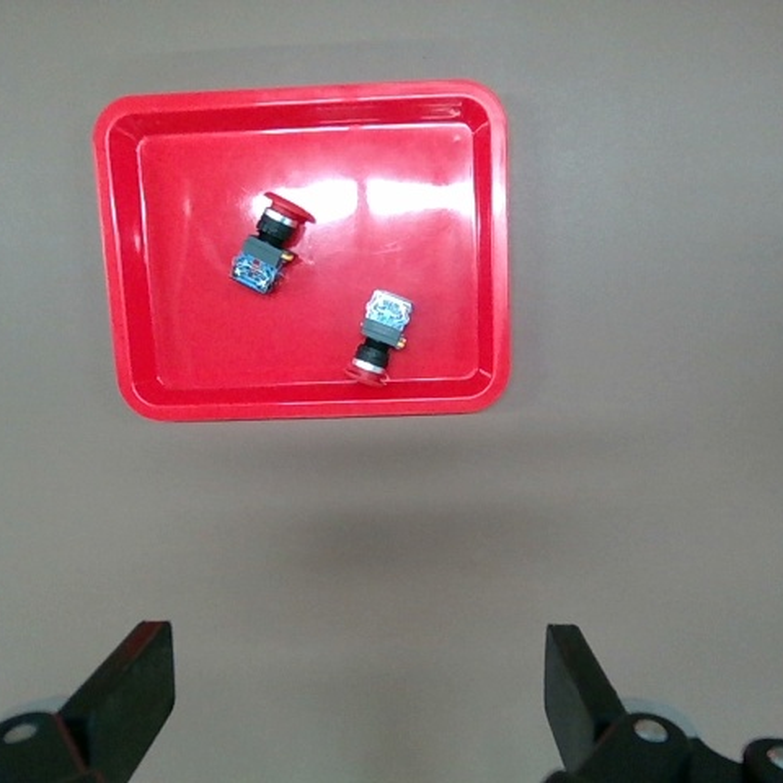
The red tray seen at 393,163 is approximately 33.0 cm in width.
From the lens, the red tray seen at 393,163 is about 53.1 cm away.
